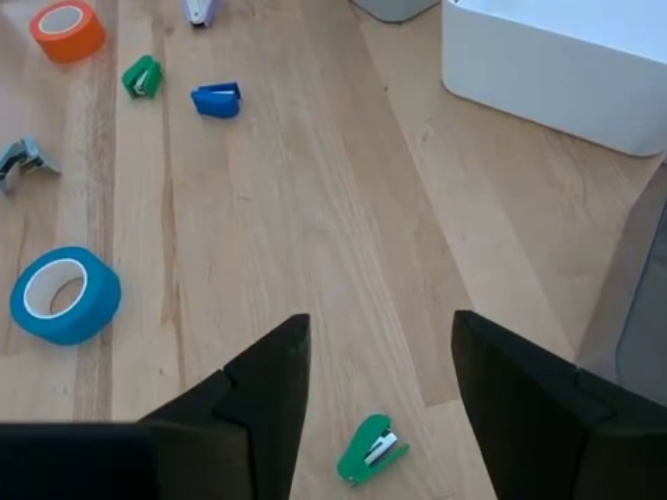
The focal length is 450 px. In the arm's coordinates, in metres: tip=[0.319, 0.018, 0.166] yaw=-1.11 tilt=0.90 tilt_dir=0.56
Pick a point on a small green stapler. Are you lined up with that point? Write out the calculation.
Small green stapler: pixel (368, 447)
Spot straight below the gripper: (393, 433)
Gap right in the image ≈ -0.014 m
Gap up in the image ≈ -0.008 m
Image right, in the arm's axes = (cos(yaw), sin(yaw)) = (cos(-1.11), sin(-1.11)) = (0.445, -0.896)
Image up, in the arm's axes = (-sin(yaw), cos(yaw)) = (0.896, 0.445)
Move = gap right × image right + gap up × image up = -0.014 × (0.445, -0.896) + (-0.008) × (0.896, 0.445) = (-0.013, 0.009) m
Target = tip + move = (0.319, 0.018) + (-0.013, 0.009) = (0.306, 0.027) m
Distance to move = √((-0.013)² + 0.009²) = 0.016 m
Lined up (within 0.02 m)? 0.016 < 0.02, so yes
